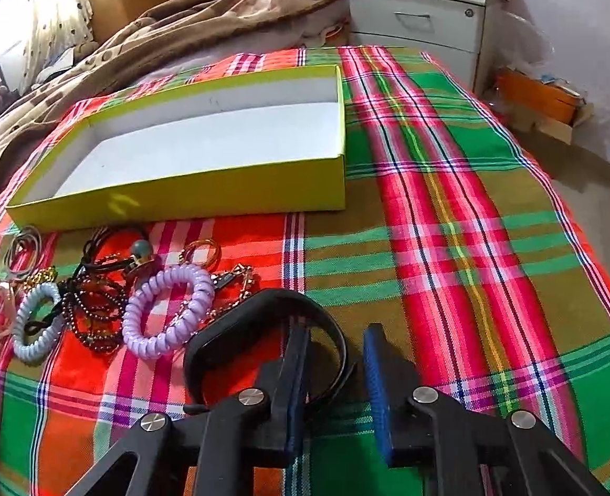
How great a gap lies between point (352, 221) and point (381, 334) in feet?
0.245

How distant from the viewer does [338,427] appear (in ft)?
0.334

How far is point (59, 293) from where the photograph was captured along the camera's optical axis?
0.149 m

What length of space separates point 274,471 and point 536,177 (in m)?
0.221

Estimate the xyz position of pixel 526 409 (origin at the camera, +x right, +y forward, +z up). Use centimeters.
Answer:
(8.4, 9.1, -6.3)

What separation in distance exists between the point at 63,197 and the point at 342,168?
18.0cm

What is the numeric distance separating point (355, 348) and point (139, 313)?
101 mm

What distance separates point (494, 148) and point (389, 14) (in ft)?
2.477

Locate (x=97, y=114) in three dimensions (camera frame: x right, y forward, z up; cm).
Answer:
(-22.8, 27.6, 14.3)

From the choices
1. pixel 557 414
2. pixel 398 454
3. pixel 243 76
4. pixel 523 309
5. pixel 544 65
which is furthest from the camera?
pixel 544 65

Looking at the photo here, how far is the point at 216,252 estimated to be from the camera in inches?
6.48

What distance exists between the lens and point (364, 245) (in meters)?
0.156

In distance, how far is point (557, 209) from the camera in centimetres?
15.2

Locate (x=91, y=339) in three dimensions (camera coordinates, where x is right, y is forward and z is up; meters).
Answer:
(-0.105, 0.128, -0.043)

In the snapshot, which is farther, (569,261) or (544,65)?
(544,65)

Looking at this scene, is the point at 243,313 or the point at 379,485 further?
the point at 243,313

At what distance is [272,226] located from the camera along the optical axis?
0.171 meters

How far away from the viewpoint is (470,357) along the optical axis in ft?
0.362

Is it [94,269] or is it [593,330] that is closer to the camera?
[593,330]

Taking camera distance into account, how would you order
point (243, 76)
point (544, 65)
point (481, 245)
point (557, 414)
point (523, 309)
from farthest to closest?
point (544, 65), point (243, 76), point (481, 245), point (523, 309), point (557, 414)

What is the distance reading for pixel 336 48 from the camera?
0.376m

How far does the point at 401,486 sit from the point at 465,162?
18.9 centimetres

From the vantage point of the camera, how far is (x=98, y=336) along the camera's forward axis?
131mm
